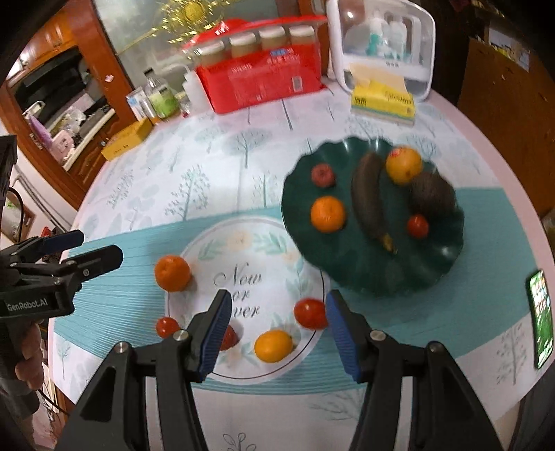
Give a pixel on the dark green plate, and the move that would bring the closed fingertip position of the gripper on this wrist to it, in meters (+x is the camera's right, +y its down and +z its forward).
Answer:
(375, 274), offset (0.098, 0.000, 0.069)

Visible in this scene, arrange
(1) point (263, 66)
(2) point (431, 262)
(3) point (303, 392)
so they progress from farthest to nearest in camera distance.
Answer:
(1) point (263, 66) > (2) point (431, 262) > (3) point (303, 392)

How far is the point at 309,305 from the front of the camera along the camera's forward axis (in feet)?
0.607

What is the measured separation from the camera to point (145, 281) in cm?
25.7

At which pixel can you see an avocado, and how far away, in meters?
[434,196], 0.185 meters

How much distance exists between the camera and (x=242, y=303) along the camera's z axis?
0.222m

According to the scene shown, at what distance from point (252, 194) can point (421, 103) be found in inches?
20.24

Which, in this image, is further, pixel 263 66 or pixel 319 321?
pixel 263 66

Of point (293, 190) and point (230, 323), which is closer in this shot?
point (230, 323)

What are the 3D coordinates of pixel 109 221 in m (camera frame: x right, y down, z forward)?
(-0.359, -0.036, 0.345)

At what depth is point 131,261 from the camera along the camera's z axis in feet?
0.920

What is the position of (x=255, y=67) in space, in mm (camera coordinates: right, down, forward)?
(-49, -370, 348)

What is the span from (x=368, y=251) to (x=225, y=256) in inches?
6.61

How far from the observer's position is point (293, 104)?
0.419m

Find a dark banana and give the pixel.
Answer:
(369, 201)

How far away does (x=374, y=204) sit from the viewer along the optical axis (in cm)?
21.2

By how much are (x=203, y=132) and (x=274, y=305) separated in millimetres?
414

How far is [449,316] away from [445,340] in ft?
0.091

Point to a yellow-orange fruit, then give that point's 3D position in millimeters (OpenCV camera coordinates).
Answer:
[273,346], at (-4, 95, 171)

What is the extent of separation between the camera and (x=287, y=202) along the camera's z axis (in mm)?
247

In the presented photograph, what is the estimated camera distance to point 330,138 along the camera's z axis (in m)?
0.334
